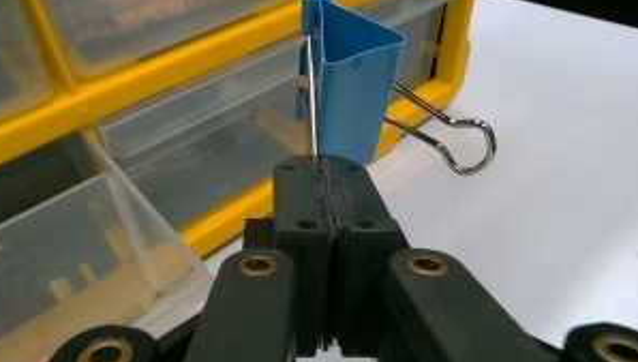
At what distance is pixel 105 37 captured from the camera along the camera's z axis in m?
0.167

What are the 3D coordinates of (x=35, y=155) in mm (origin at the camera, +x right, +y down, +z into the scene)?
(-109, -10, 171)

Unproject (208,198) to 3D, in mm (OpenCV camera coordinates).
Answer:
(-59, 9, 244)

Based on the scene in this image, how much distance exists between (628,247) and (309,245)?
0.248m

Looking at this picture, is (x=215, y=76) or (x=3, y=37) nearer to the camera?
(x=3, y=37)

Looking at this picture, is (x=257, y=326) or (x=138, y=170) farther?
(x=138, y=170)

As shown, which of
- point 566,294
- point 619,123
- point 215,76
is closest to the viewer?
point 215,76

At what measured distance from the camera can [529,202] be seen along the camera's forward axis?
0.948 feet

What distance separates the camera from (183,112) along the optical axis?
194 mm

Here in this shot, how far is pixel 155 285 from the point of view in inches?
8.29

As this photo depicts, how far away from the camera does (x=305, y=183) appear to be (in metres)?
0.102

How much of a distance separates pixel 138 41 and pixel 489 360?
0.169 metres

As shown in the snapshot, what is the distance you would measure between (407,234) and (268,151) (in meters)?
0.093

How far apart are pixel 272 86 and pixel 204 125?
0.122 feet

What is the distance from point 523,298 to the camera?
239 millimetres

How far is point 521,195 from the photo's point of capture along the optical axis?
29.3 cm

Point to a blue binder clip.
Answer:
(350,82)

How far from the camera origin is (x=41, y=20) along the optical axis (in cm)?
14.6
